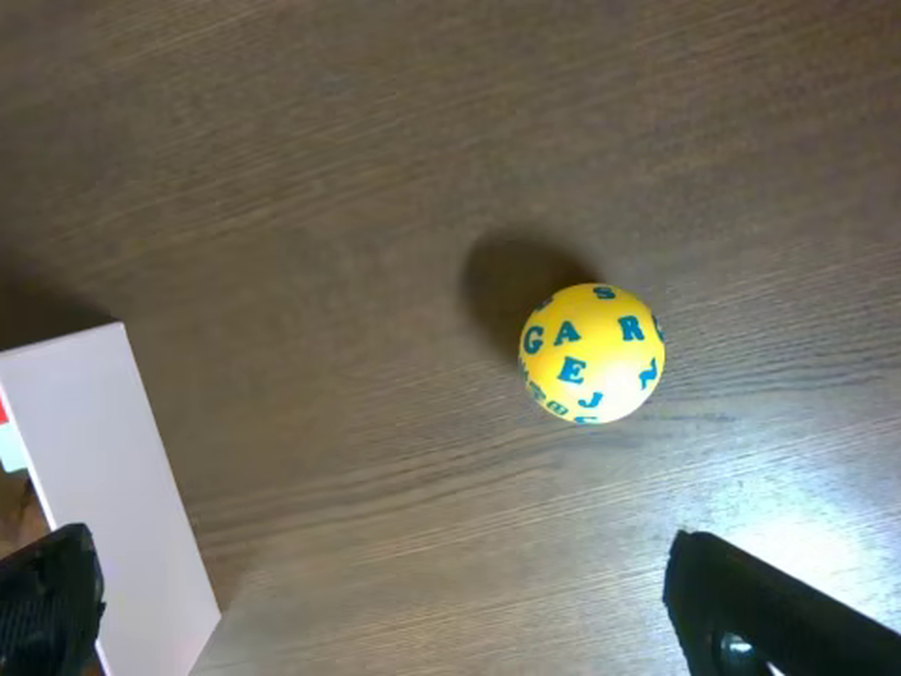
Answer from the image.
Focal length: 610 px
Edge to edge, how wide is the yellow ball at (594, 355)? [centimetres] Digits only.
6.1
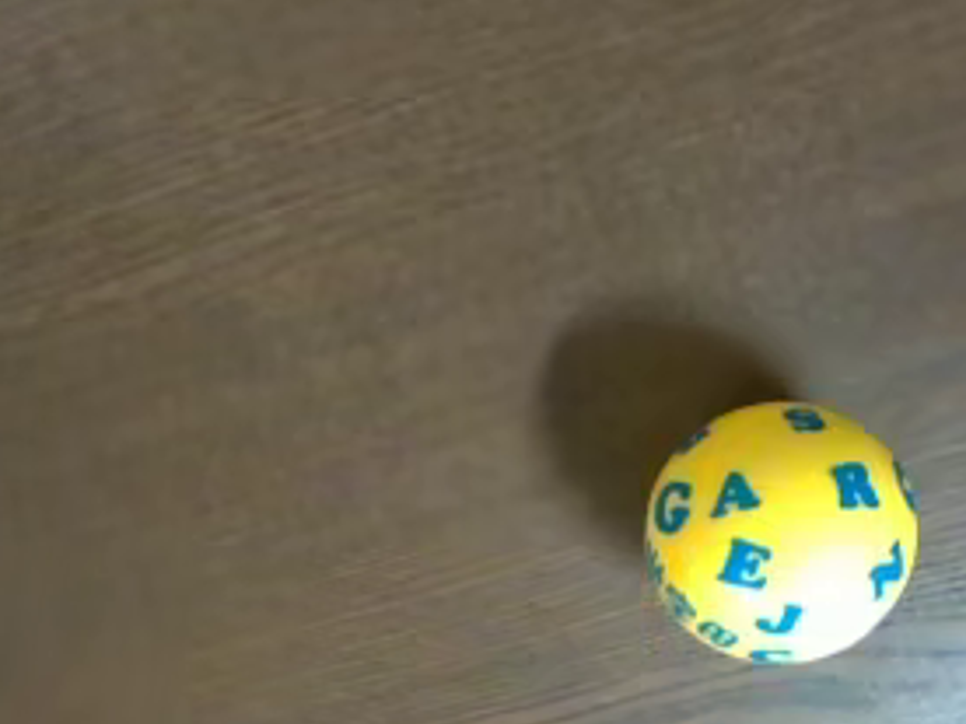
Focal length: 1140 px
Edge to edge, how wide is the ball at (785, 526)? [centimetres] Digits only.
6.2
